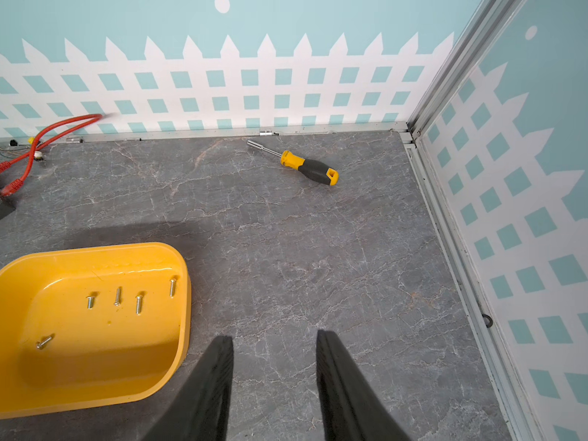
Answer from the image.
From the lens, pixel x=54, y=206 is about 15 inches away.
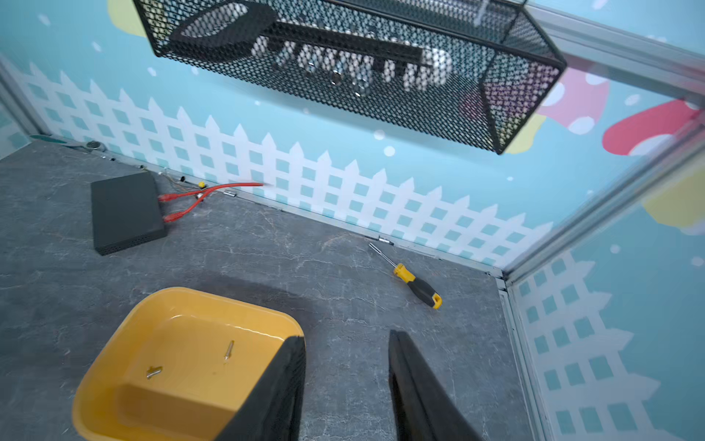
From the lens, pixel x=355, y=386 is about 16 inches away.
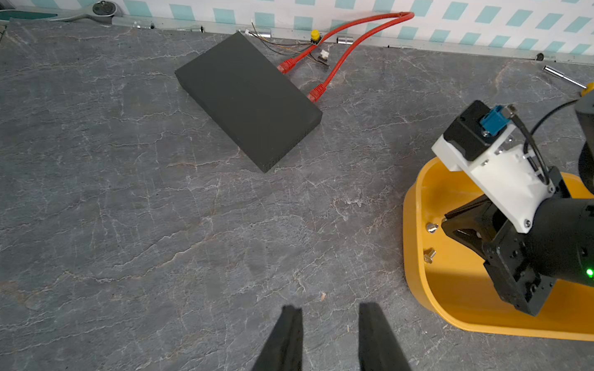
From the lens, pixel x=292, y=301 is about 12 inches away.
